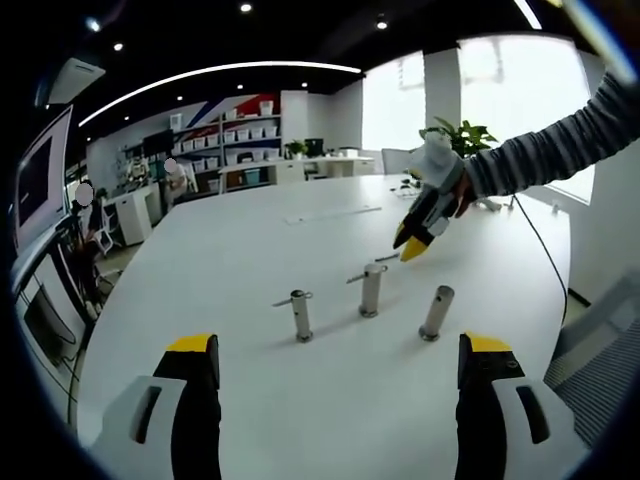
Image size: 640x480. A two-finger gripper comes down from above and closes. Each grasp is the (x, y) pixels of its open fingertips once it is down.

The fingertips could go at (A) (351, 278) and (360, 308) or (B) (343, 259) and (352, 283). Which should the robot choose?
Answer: A

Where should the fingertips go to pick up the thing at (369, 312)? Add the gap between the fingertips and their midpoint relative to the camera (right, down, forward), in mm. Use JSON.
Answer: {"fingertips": [[330, 300], [397, 282]], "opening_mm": 86, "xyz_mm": [38, 53, 234]}

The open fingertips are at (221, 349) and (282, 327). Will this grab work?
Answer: No

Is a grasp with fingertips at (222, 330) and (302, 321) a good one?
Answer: No

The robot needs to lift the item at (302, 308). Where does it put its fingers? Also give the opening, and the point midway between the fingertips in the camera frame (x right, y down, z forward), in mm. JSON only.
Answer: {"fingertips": [[271, 338], [327, 300]], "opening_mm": 75, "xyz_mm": [-32, 73, 199]}

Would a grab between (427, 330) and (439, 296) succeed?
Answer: Yes

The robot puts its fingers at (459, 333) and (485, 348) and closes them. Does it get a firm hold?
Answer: No

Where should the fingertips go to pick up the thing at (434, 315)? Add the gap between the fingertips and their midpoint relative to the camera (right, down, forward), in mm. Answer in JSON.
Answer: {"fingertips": [[424, 295], [453, 331]], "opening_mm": 60, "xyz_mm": [110, 70, 195]}

